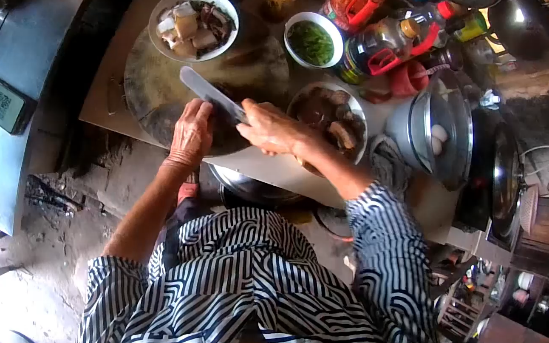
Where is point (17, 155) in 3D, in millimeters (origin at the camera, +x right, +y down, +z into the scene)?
(-469, -30, 305)

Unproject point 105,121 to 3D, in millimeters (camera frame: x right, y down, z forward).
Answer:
(-352, -109, 459)

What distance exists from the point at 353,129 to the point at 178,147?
37.9 cm

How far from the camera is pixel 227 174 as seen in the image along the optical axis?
88.8 cm

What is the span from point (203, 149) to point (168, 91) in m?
0.149

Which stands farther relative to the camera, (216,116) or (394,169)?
(394,169)

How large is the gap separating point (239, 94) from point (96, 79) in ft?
1.059

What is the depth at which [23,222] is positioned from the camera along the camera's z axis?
936mm

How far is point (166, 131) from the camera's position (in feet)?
1.477

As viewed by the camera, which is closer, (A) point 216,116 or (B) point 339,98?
(A) point 216,116

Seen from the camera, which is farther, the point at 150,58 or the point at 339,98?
the point at 339,98

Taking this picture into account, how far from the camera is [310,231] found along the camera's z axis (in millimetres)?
1335

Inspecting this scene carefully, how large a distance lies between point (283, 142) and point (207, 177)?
904 millimetres

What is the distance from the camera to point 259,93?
0.501 metres

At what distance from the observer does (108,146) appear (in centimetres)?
99.2

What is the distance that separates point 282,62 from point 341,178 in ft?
0.963

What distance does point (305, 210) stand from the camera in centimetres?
109.6

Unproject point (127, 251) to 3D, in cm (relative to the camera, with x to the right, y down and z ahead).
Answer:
(-19.6, 11.2, 30.2)

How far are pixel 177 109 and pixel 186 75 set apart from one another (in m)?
0.076

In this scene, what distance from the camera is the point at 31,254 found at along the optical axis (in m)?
0.939

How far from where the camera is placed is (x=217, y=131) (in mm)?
471
